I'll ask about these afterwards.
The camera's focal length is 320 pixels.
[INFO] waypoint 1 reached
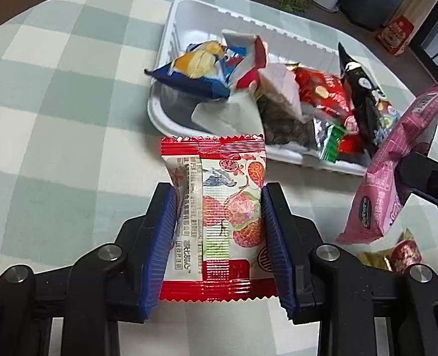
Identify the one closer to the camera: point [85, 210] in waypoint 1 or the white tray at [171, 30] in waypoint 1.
point [85, 210] in waypoint 1
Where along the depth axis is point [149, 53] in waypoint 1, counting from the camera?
approximately 312 millimetres
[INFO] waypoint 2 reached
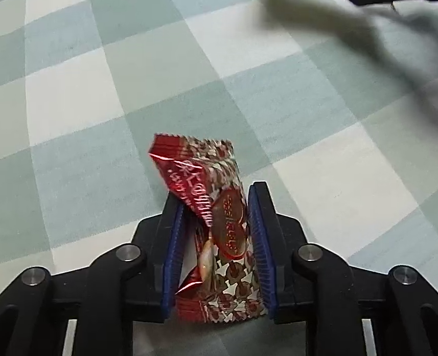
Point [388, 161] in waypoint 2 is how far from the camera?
approximately 151 millimetres
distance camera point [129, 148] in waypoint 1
approximately 241 millimetres
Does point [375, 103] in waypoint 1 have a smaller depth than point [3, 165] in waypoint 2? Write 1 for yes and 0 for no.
0
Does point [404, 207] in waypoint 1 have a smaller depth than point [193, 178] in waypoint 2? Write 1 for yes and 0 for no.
0
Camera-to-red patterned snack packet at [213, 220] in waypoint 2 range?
approximately 106 millimetres
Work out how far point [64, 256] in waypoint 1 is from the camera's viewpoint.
approximately 178 millimetres
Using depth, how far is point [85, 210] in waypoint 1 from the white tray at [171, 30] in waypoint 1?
approximately 200 millimetres
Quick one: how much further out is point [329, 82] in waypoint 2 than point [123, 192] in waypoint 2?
approximately 25 millimetres
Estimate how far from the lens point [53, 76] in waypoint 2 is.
approximately 172 millimetres
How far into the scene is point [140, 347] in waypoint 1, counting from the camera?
approximately 166 millimetres
